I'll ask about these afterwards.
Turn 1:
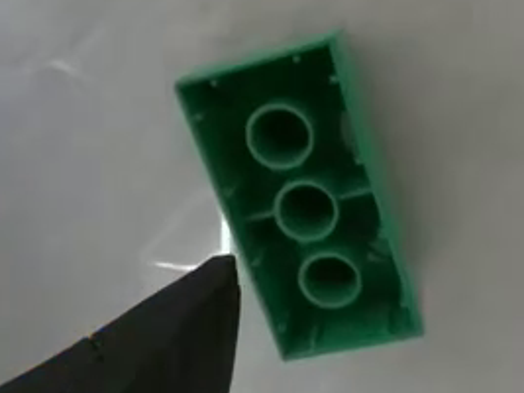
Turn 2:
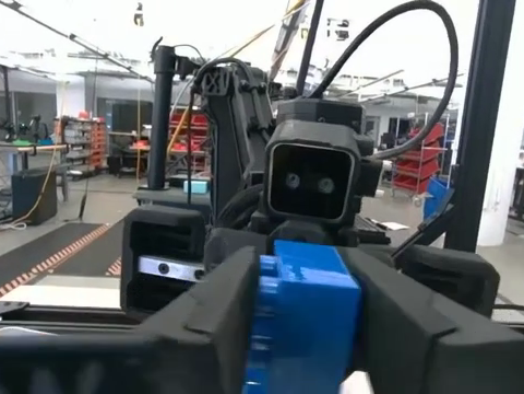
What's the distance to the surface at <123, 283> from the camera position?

In camera coordinates, the surface at <123, 283> has a depth of 0.201 m.

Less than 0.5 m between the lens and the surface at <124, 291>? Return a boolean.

True

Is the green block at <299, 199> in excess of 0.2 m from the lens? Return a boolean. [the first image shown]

False

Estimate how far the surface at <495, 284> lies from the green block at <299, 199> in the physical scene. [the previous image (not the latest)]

distance from the green block at <299, 199> to the surface at <495, 284> is roughly 0.054 m

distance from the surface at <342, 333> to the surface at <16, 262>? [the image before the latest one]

The segment joining the surface at <342, 333> and the surface at <16, 262> has a length of 0.088 m.

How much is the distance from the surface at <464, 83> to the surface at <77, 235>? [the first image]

The surface at <77, 235> lies at a distance from the surface at <464, 83> of about 0.100 m.

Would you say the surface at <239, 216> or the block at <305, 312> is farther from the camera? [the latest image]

Between the block at <305, 312> and the surface at <239, 216>, the one that lies farther from the camera is the surface at <239, 216>.

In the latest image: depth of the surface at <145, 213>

The surface at <145, 213> sits 0.195 m from the camera.

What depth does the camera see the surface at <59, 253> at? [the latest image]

The surface at <59, 253> is at a depth of 3.122 m.

